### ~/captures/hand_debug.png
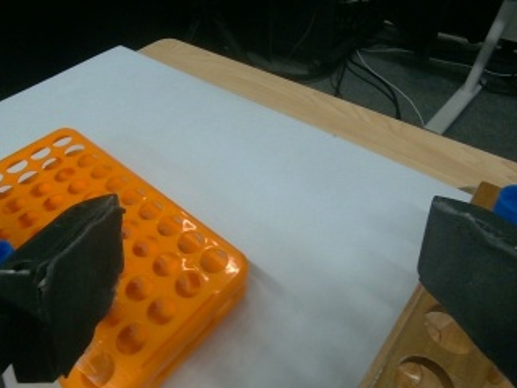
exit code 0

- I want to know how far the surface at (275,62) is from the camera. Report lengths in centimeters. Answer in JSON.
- {"estimate_cm": 160.4}
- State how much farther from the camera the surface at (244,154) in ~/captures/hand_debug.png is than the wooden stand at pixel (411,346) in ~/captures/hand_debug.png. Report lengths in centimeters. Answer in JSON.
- {"estimate_cm": 21.8}
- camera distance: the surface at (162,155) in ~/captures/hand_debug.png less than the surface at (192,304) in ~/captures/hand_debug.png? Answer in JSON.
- {"estimate": false}
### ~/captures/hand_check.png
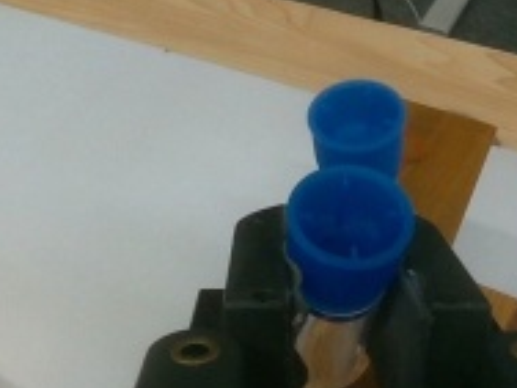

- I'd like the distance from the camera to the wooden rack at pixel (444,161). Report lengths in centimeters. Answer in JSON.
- {"estimate_cm": 14.5}
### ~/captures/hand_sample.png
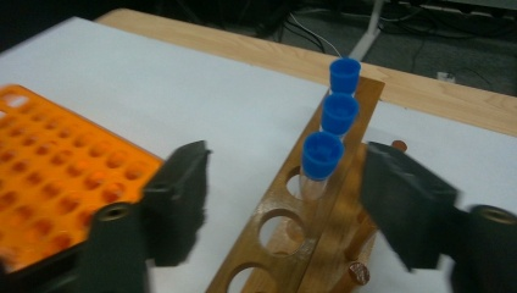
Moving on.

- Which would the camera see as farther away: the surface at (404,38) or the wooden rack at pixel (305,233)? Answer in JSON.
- {"estimate": "surface at (404,38)"}
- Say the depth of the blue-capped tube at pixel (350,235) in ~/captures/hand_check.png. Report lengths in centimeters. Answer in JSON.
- {"estimate_cm": 8.8}
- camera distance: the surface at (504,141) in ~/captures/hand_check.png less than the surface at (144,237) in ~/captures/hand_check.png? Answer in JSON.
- {"estimate": false}
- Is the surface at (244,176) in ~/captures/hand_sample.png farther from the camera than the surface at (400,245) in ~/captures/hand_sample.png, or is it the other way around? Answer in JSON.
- {"estimate": "surface at (244,176) in ~/captures/hand_sample.png"}
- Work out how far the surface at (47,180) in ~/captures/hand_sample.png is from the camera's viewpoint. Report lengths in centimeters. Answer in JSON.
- {"estimate_cm": 20.3}
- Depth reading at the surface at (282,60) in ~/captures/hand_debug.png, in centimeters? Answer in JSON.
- {"estimate_cm": 159.5}
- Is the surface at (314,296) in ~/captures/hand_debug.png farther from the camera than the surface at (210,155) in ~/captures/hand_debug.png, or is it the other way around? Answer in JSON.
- {"estimate": "surface at (210,155) in ~/captures/hand_debug.png"}
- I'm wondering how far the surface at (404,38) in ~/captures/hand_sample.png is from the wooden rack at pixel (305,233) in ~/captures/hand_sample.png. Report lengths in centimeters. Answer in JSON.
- {"estimate_cm": 174.2}
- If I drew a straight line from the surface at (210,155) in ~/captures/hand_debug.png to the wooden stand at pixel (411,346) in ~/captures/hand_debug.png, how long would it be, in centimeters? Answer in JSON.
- {"estimate_cm": 26.9}
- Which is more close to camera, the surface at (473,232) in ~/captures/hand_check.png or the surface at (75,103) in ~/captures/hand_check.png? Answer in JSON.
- {"estimate": "surface at (473,232) in ~/captures/hand_check.png"}
